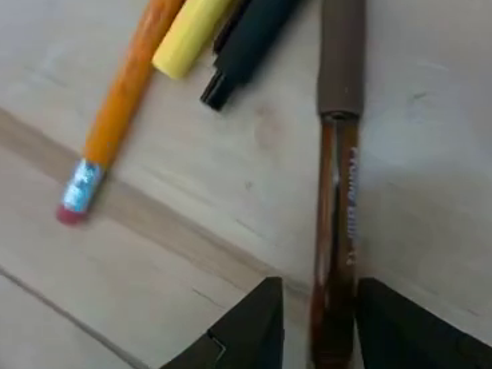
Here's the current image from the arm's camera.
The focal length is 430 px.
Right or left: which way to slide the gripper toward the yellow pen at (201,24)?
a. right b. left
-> b
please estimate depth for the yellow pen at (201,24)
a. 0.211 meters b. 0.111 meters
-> b
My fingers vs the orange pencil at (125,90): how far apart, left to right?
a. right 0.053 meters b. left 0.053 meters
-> b
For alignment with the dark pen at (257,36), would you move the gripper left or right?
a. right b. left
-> b
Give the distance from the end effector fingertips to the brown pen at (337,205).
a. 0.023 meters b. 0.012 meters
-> a
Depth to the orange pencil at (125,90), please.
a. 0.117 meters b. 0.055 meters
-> a
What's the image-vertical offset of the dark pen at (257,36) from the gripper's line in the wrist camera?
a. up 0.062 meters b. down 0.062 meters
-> a
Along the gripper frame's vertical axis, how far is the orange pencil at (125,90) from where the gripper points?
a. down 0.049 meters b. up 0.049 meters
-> b
